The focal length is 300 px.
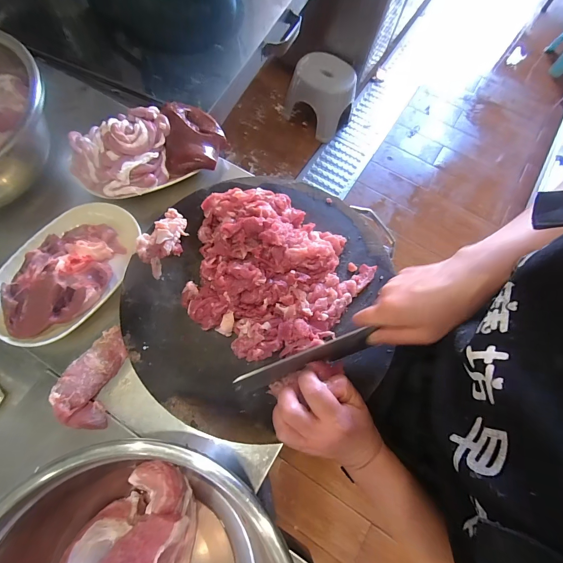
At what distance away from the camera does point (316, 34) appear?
1.452m

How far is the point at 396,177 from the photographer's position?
1503mm

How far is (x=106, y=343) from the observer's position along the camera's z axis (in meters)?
0.371

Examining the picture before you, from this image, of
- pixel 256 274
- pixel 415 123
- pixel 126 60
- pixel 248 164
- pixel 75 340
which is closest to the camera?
pixel 256 274

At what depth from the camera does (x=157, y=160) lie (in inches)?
17.52

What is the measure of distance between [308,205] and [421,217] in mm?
1139

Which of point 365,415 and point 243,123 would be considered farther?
point 243,123

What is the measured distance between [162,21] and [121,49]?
0.119m

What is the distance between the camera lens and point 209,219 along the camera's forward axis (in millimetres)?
394

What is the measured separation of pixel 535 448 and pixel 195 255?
35.9 centimetres

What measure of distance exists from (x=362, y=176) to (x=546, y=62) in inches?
57.49

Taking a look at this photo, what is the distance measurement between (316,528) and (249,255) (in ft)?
3.328

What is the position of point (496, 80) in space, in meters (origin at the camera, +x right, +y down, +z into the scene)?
(1.173, -1.106, 1.808)

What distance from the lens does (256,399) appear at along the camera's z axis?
337 millimetres

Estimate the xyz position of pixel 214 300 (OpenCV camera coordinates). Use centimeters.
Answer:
(-7.9, 2.2, 34.9)

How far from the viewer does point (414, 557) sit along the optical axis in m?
0.268

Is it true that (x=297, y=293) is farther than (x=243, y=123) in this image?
No

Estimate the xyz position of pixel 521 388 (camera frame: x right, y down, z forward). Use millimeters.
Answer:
(134, 60, 179)

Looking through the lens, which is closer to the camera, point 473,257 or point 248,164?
point 473,257

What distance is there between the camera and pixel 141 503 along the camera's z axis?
0.323 metres

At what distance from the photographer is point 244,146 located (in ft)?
4.879

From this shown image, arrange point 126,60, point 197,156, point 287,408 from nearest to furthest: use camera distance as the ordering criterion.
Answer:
1. point 287,408
2. point 197,156
3. point 126,60

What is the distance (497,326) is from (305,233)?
22.3cm
